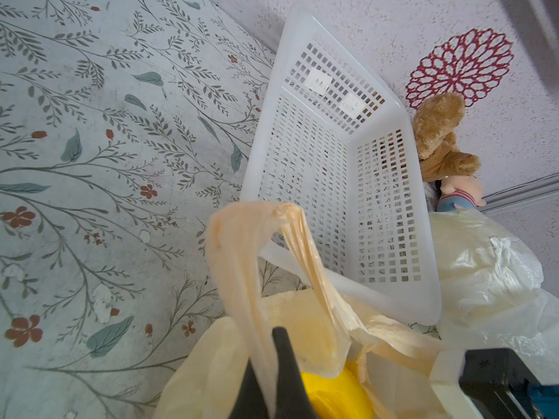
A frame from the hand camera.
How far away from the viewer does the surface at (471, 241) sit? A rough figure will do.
38 centimetres
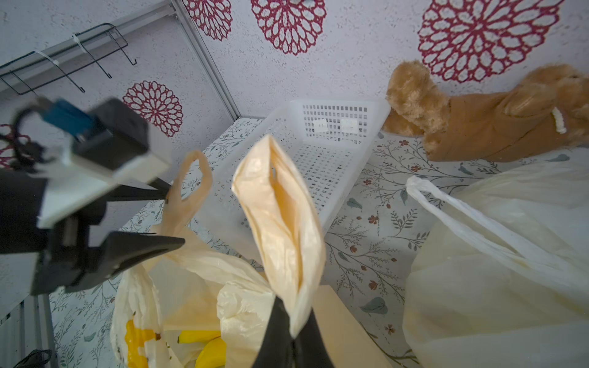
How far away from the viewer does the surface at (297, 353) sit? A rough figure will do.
6 centimetres
